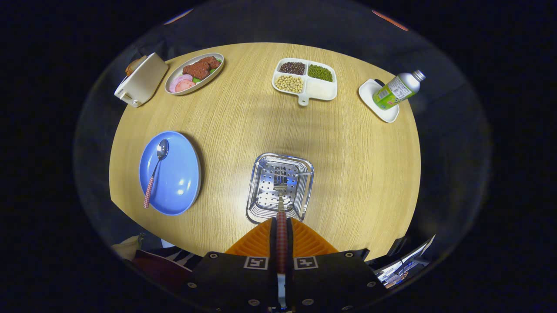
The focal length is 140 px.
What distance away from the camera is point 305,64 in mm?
285

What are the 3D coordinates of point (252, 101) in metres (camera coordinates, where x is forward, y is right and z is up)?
(0.285, -0.066, 0.155)

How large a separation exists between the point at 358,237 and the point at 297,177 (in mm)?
216

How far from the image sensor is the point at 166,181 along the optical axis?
247 millimetres

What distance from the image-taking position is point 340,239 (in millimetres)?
241

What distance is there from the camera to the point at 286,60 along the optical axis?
28.7cm

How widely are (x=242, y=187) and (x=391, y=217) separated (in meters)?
0.358

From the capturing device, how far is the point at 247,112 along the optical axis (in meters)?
0.281

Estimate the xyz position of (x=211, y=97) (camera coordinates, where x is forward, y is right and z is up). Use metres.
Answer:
(0.284, -0.174, 0.182)

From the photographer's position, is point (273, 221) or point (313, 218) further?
point (313, 218)

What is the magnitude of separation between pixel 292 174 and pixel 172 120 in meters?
0.338

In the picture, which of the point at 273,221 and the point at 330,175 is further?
the point at 330,175

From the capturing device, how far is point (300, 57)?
31.0 centimetres

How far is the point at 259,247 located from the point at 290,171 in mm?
178

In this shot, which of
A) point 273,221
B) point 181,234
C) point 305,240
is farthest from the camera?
point 181,234

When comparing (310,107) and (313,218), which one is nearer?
(313,218)

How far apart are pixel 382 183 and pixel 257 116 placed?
1.061 feet

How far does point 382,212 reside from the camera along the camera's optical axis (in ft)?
0.820

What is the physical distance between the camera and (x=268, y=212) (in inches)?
9.52

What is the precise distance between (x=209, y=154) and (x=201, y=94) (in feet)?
0.624

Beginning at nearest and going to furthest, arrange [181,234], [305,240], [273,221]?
[305,240] < [273,221] < [181,234]

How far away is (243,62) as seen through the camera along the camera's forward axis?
0.302 m

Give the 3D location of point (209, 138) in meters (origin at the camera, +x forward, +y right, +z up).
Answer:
(0.271, -0.156, 0.058)
